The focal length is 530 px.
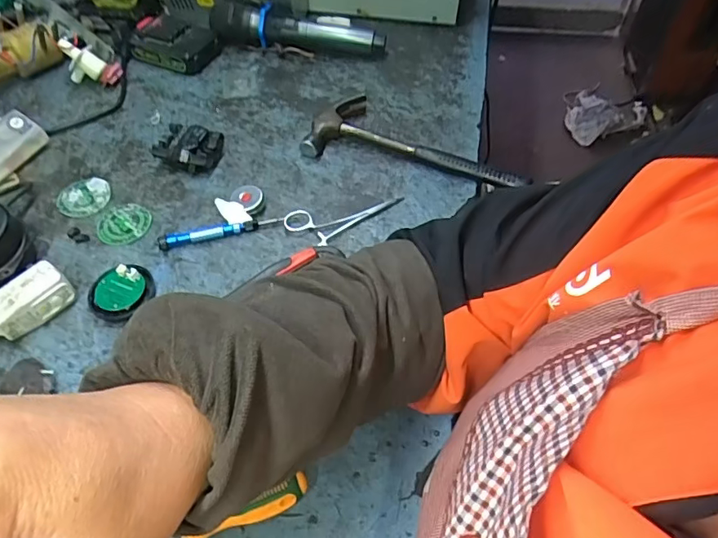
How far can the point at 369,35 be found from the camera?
0.752 metres

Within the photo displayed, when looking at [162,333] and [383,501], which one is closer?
[162,333]

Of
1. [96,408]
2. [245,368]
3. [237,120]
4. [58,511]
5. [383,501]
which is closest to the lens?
[58,511]

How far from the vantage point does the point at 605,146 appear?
183.2 centimetres

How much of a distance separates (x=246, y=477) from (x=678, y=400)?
16.6cm

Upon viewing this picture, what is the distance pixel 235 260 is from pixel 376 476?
240 mm

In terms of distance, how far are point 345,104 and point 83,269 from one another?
13.71 inches

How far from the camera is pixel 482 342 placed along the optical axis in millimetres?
340

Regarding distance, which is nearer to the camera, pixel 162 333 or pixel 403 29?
pixel 162 333

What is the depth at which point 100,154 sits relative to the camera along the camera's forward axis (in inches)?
23.66

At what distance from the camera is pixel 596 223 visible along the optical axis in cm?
27.4

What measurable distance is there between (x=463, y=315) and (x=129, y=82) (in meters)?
0.592

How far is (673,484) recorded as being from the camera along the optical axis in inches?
7.08

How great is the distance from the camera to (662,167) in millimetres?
251

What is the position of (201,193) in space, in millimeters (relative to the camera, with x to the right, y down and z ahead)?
(-171, -81, 563)

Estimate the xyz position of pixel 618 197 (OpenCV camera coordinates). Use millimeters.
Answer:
(129, -36, 265)

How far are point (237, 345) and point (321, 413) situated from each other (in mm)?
54

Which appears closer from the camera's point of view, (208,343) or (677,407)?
(677,407)

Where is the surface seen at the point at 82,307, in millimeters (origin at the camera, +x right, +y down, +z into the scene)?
(-255, 36, 478)

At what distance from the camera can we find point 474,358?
1.143 ft

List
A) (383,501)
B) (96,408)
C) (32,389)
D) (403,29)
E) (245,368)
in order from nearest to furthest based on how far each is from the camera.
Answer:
(96,408)
(245,368)
(383,501)
(32,389)
(403,29)

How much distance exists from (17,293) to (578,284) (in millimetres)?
440

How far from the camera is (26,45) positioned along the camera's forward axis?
0.663m
